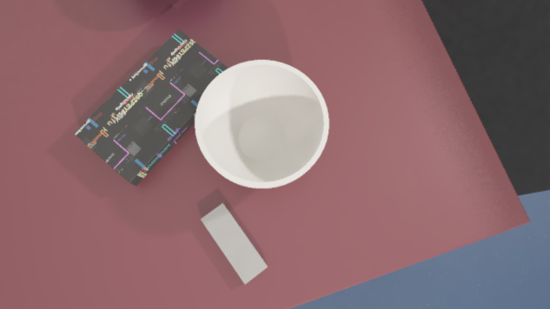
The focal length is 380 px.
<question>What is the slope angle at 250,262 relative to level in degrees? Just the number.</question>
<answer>0</answer>
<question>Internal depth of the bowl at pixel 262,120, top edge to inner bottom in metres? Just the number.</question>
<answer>0.060</answer>
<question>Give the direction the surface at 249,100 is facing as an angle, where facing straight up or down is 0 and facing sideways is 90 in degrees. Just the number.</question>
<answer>49</answer>
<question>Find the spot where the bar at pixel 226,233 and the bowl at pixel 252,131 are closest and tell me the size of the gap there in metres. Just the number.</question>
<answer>0.034</answer>
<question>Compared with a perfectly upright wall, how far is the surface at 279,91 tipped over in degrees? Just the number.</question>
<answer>32</answer>
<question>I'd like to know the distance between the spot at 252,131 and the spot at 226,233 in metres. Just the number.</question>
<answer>0.110</answer>
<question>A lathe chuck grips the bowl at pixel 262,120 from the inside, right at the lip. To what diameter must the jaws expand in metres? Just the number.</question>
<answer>0.114</answer>
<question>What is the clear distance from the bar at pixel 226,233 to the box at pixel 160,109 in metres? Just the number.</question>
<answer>0.075</answer>
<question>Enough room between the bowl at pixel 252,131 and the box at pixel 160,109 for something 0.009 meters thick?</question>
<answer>yes</answer>
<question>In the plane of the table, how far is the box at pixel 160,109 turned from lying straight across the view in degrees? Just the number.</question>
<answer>51</answer>
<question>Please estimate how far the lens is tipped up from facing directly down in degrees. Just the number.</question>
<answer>13</answer>
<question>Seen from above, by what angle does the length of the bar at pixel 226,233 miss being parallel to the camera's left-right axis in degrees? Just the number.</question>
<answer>53</answer>
